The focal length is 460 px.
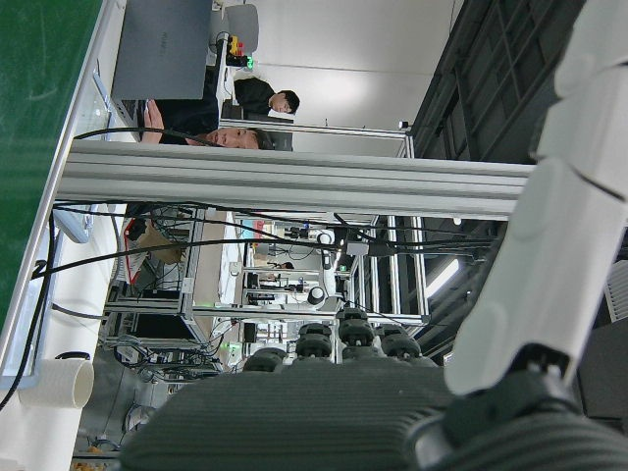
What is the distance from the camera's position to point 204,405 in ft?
0.351

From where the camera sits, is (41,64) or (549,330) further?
(41,64)

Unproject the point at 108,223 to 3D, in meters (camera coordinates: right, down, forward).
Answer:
(-0.494, -0.038, 1.087)

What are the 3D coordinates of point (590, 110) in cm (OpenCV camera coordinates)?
(9.2, -4.3, 15.2)

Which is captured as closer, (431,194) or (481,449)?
(481,449)

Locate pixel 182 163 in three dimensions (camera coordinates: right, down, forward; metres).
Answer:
(-0.146, -0.083, 0.500)

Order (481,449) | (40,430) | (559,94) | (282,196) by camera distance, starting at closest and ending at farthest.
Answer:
(481,449) → (559,94) → (282,196) → (40,430)

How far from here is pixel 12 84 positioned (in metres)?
0.264

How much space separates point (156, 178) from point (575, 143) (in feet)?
1.412

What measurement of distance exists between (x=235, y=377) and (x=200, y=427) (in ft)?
0.059

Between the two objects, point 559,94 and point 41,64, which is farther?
point 41,64

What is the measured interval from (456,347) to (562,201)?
6.5cm

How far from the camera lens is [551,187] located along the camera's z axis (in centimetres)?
14.9

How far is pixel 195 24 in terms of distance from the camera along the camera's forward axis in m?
1.164

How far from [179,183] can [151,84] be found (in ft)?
2.500

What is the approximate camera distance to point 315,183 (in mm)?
502

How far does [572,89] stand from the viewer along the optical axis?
0.163 metres

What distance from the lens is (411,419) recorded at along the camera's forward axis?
0.354 feet

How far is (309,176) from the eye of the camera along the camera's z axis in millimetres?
506

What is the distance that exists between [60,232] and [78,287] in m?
0.218

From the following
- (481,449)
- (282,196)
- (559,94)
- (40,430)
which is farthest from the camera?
(40,430)

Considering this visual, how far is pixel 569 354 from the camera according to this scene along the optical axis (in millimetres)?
111

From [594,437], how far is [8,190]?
1.005 feet
